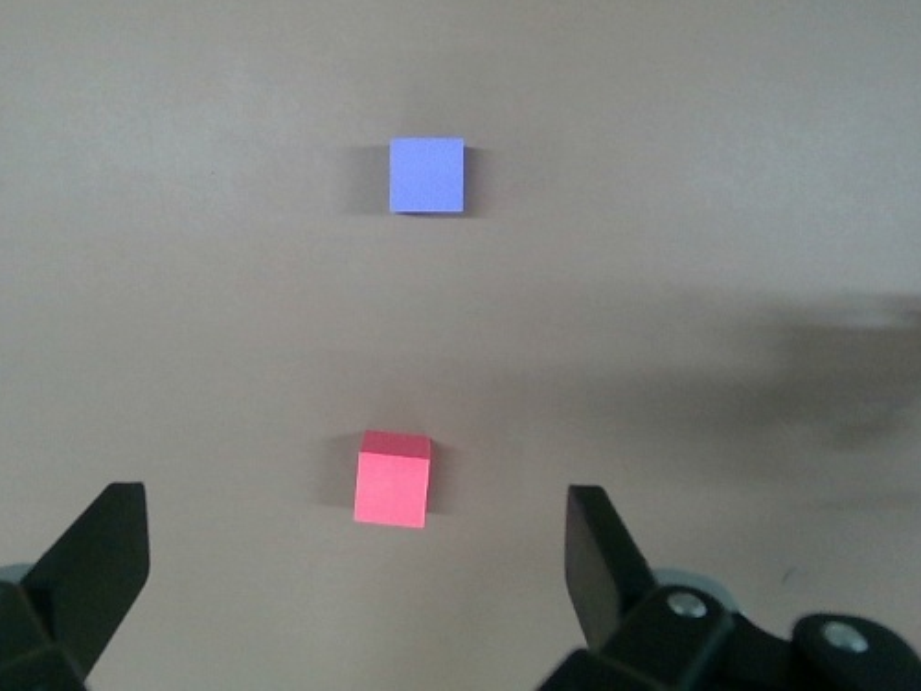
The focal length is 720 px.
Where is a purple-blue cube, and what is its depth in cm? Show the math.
Location: (425, 162)
Endpoints: (427, 138), (427, 212)
Apparent size = 212 - 138 = 74 px
Physical size ≈ 6.0 cm
Distance = focal length × physical size / apparent size = 720 × 6.0 / 74 = 58.4 cm
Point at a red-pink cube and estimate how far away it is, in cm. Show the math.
Location: (392, 460)
Endpoints: (389, 525), (396, 433)
Apparent size = √((396 - 389)² + (525 - 433)²) = 92 px
Physical size ≈ 7.9 cm
Distance = focal length × physical size / apparent size = 720 × 7.9 / 92 = 61.8 cm
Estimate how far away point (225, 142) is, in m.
0.65
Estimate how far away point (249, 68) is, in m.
0.64
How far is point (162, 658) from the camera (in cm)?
68.7
